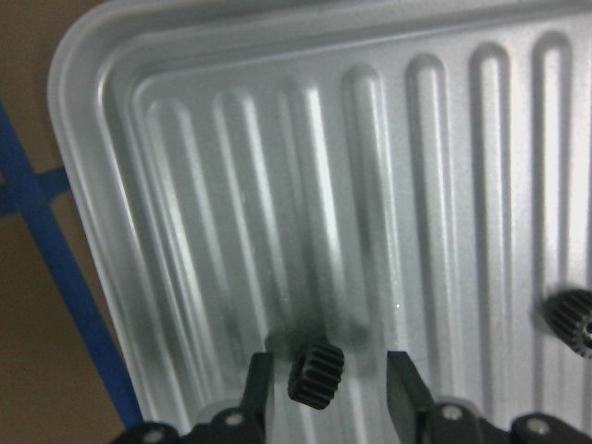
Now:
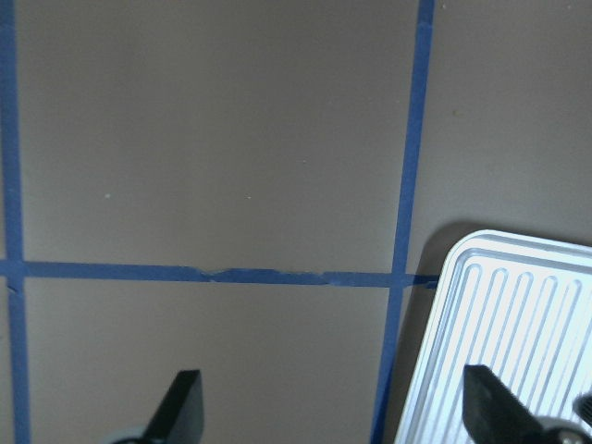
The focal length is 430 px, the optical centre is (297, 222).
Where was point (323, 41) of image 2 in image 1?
out of view
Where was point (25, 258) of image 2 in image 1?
out of view
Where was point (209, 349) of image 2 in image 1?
out of view
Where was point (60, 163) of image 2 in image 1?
out of view
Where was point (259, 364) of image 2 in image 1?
out of view
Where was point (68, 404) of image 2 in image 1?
out of view
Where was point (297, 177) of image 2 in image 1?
out of view
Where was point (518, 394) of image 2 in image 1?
[400, 324]
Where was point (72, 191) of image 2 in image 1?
out of view
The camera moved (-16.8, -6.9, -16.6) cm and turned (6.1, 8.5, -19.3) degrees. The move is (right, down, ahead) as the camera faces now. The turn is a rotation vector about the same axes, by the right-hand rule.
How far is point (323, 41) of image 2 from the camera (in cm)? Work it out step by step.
Match in image 1: out of view, so can't triangulate
Depth by eye ≈ 25.6 cm
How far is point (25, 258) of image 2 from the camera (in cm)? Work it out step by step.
Match in image 1: out of view, so can't triangulate
Depth by eye ≈ 25.9 cm
